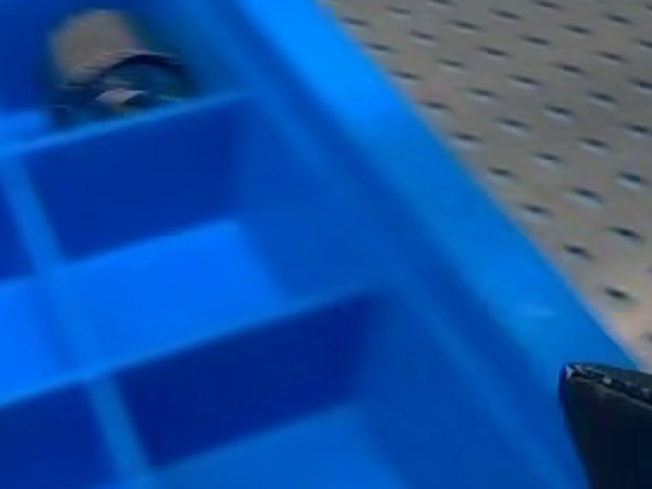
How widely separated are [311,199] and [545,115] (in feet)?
0.585

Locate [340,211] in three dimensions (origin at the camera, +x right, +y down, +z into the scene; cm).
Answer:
(0.2, -0.6, 17.5)

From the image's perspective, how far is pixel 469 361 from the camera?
0.490 feet

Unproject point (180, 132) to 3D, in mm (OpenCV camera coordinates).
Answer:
(-31, -23, 196)

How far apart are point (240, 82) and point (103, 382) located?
75mm

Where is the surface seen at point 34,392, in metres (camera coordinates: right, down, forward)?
(-0.046, 0.024, 0.145)

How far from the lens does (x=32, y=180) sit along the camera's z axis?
0.185 m

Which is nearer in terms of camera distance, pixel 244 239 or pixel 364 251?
pixel 364 251

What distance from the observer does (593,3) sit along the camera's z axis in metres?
0.394

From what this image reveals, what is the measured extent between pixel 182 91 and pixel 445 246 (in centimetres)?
9.0

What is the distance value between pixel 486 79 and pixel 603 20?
0.223 feet

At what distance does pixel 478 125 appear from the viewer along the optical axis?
33.1cm

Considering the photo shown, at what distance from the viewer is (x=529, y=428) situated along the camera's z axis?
14.1 cm

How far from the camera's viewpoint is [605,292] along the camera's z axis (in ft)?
0.929

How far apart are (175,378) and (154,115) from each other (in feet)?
0.192

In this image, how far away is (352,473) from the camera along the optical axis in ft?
0.613

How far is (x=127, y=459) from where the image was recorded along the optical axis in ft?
0.493

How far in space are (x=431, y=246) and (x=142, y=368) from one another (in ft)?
0.166

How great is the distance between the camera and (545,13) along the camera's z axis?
0.387m
